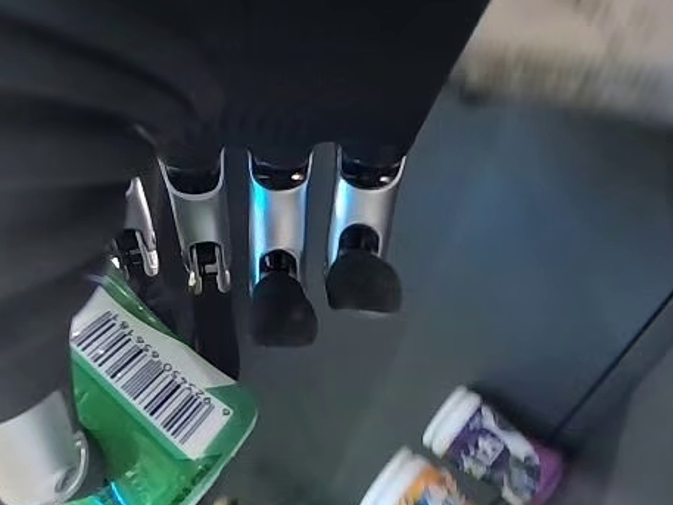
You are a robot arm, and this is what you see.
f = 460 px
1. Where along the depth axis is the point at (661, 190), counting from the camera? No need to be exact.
Somewhere near 31 cm.
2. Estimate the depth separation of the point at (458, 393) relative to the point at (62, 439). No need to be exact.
By about 28 cm.
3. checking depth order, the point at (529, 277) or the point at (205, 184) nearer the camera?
The point at (205, 184), I think.
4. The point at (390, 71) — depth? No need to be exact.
About 7 cm from the camera.
